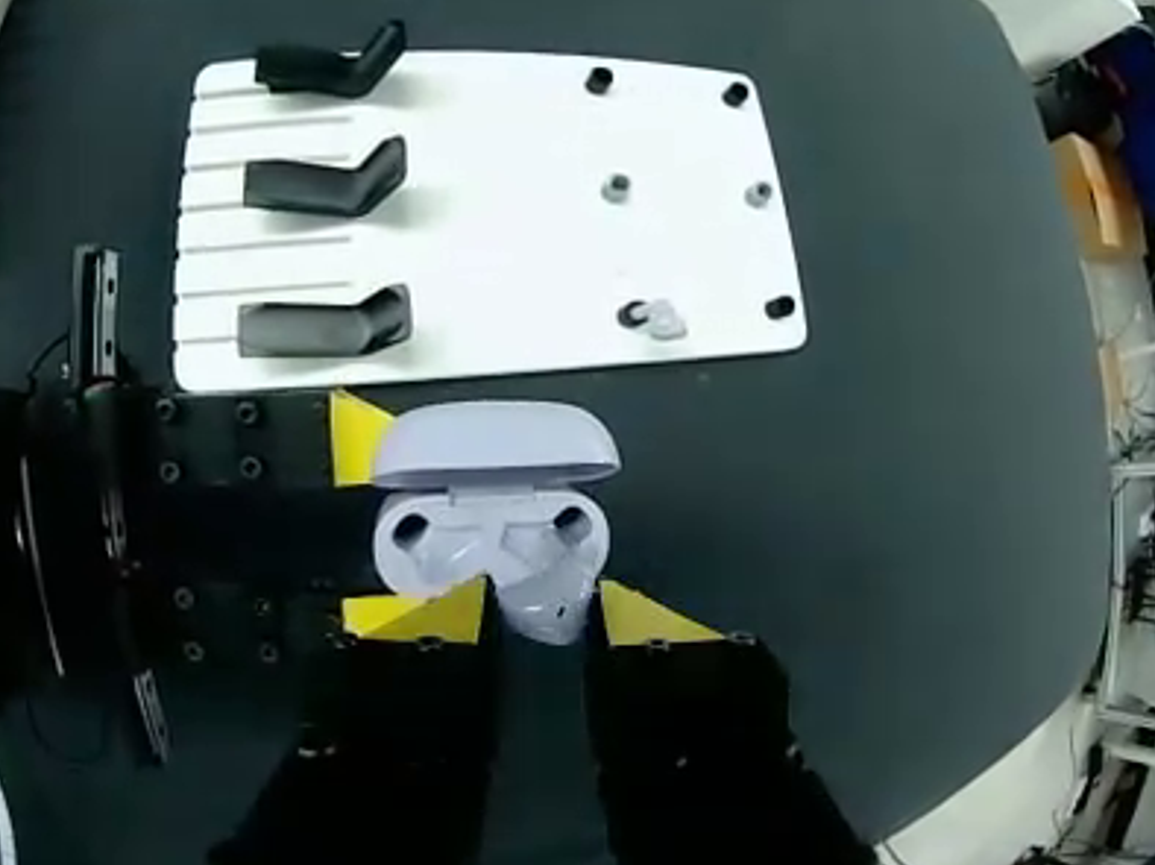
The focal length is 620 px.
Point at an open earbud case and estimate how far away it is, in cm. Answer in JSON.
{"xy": [488, 546], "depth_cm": 11.2}
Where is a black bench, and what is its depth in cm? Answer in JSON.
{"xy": [886, 139], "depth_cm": 35.3}
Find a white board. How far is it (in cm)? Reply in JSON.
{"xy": [505, 218], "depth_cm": 27.1}
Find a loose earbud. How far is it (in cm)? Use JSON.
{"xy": [658, 321], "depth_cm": 24.5}
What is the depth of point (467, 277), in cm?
26.3
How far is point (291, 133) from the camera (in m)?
0.253
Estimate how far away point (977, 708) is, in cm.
31.0
